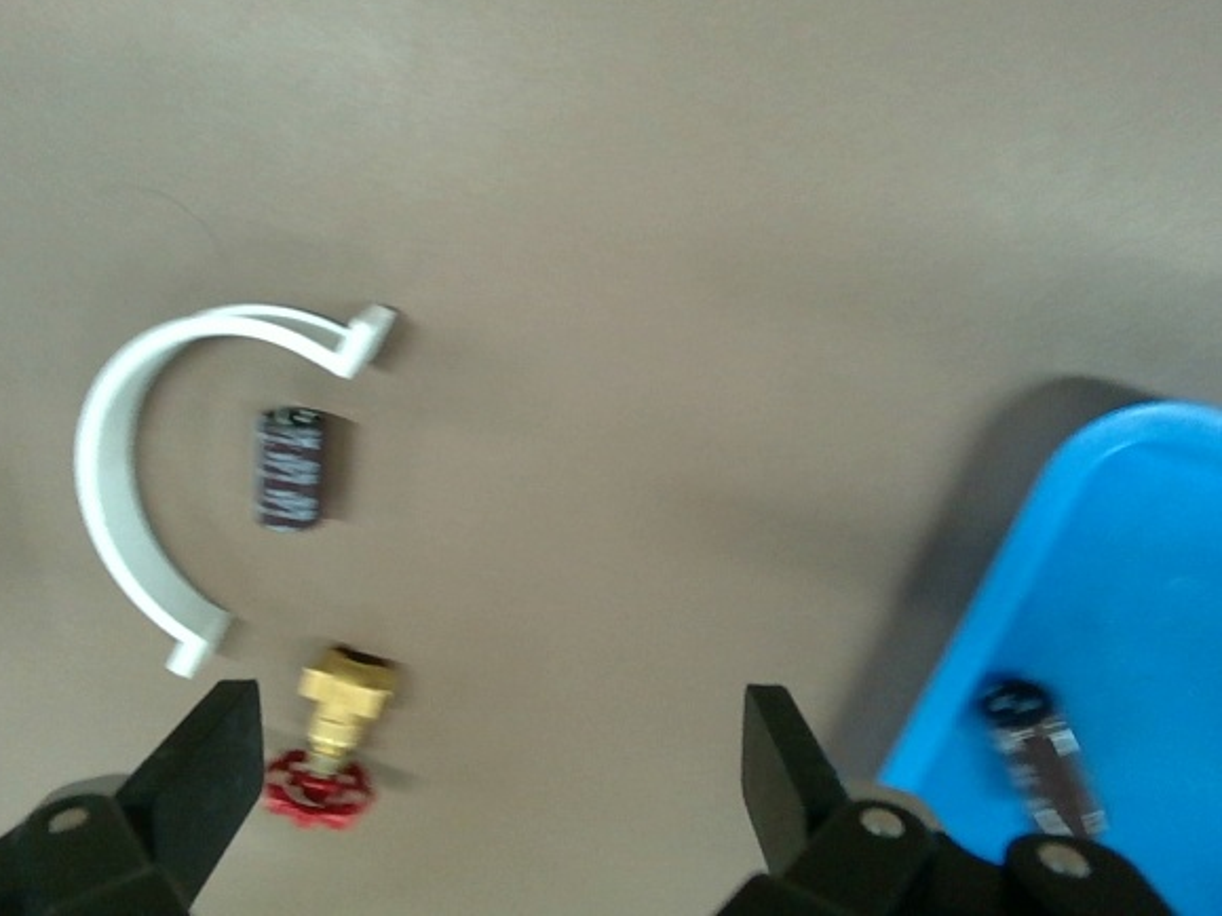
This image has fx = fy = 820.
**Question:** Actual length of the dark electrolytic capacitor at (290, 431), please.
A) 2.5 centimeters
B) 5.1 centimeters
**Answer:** B

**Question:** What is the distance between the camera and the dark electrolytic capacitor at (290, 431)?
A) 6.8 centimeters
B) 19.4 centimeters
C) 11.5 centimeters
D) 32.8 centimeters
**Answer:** D

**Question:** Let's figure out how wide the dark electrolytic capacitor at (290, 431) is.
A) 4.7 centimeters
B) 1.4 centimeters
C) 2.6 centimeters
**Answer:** C

